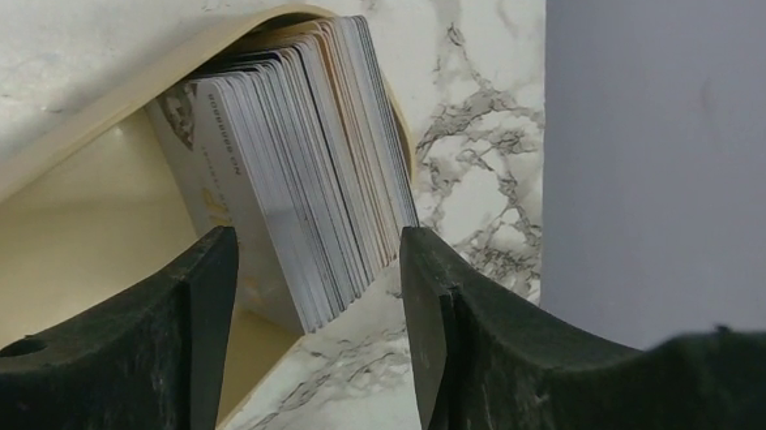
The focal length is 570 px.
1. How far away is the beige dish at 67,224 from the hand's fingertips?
0.089 m
